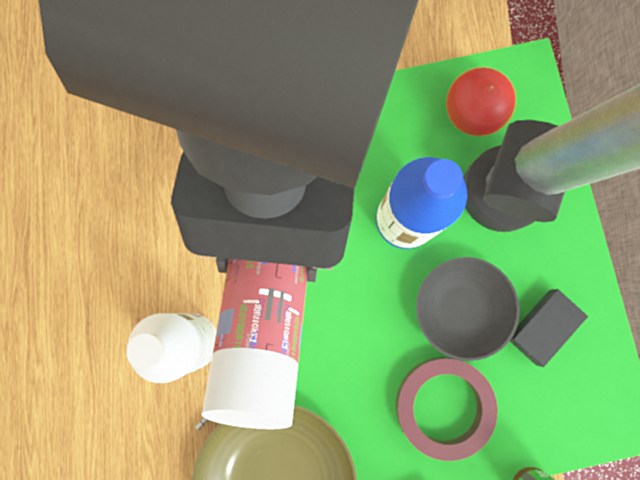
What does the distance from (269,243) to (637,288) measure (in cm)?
101.9

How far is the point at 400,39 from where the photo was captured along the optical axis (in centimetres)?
18.3

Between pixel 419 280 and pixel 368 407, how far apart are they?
157 millimetres

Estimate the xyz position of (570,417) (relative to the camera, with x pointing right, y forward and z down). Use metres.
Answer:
(0.285, 0.679, 0.202)

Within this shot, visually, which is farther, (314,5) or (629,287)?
(629,287)

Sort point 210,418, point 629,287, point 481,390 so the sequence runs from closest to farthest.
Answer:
point 210,418 → point 481,390 → point 629,287

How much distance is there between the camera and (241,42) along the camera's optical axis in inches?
7.47

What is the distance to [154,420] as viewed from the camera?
680 mm

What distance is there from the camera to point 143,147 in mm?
719

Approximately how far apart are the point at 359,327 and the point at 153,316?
0.792 ft

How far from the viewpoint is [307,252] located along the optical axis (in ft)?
1.20

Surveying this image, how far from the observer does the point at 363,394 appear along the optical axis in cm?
68.2

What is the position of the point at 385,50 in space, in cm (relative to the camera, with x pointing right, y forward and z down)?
(2.0, 18.5, -5.9)

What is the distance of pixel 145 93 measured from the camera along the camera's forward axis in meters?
0.21

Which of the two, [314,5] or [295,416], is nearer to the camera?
[314,5]

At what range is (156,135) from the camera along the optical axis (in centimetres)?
72.1

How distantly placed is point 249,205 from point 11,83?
551mm
